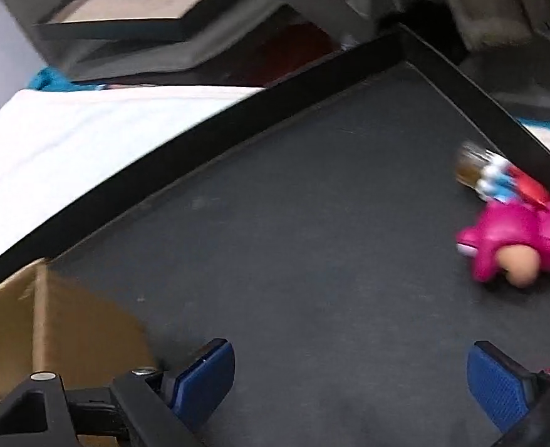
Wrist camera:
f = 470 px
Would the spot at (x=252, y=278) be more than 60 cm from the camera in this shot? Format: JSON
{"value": false}
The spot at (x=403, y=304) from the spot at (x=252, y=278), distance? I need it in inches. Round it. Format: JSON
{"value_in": 3}
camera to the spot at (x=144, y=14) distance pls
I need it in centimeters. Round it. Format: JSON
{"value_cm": 62}
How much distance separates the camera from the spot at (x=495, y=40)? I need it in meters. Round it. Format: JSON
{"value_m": 0.53}
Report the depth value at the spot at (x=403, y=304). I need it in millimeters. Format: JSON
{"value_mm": 220}
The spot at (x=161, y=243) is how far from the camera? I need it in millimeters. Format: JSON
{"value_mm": 310}
